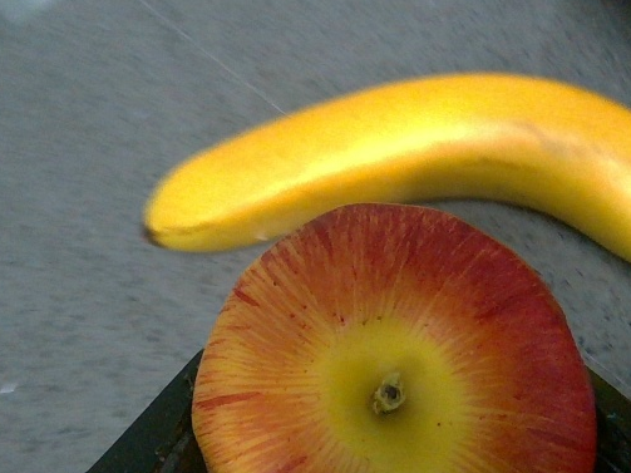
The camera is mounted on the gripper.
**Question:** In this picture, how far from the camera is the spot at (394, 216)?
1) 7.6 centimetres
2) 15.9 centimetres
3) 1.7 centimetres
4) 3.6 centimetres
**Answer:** 1

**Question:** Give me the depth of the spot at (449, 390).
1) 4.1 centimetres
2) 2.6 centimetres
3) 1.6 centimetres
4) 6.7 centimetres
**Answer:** 4

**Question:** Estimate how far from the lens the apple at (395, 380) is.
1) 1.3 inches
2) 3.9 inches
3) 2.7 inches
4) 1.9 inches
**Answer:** 3

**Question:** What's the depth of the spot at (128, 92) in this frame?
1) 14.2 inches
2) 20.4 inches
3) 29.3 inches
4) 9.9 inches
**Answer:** 4

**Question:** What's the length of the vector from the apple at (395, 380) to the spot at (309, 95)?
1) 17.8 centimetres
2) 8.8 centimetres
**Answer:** 1

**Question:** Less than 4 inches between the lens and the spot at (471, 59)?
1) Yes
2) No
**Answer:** 2

